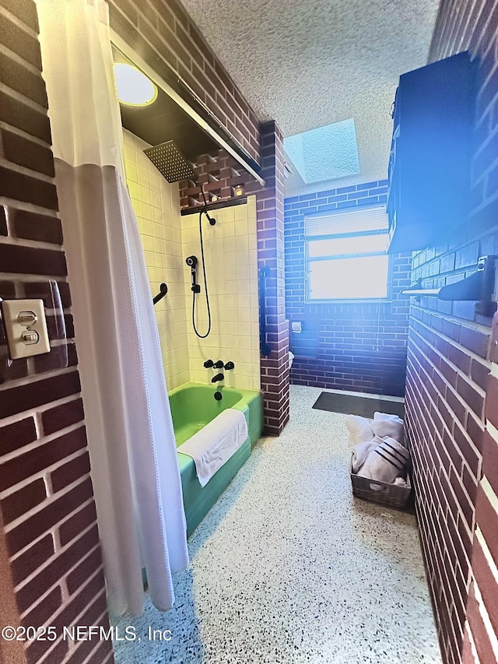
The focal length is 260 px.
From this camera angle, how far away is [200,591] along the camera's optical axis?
1131 millimetres

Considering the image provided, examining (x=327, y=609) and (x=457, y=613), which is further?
(x=327, y=609)

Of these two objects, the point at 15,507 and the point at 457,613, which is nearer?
the point at 15,507

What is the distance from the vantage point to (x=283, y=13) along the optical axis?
124cm

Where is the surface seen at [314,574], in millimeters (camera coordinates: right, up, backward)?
(296, -1089, -1180)

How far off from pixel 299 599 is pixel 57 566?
978 mm

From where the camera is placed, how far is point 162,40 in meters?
1.20

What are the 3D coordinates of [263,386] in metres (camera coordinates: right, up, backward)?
(0.13, -0.47, -2.29)

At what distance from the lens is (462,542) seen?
0.73m

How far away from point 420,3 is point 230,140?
1.05 m

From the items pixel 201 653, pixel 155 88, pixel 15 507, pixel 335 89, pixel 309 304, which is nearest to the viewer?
pixel 15 507

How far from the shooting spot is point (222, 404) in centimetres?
231

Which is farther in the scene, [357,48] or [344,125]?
[344,125]

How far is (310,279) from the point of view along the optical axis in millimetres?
3436

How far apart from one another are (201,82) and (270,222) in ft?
3.00

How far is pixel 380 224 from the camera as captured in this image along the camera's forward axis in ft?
9.81

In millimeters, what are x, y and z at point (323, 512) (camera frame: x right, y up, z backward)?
(425, -1032, -1499)

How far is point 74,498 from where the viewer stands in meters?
0.65

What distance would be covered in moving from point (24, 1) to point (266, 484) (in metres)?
2.15

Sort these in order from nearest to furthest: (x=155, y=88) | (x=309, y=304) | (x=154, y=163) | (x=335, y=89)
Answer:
(x=155, y=88), (x=335, y=89), (x=154, y=163), (x=309, y=304)

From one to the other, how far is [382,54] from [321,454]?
2568 mm

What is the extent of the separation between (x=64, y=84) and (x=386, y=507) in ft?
7.43

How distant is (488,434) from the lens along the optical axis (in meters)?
0.58
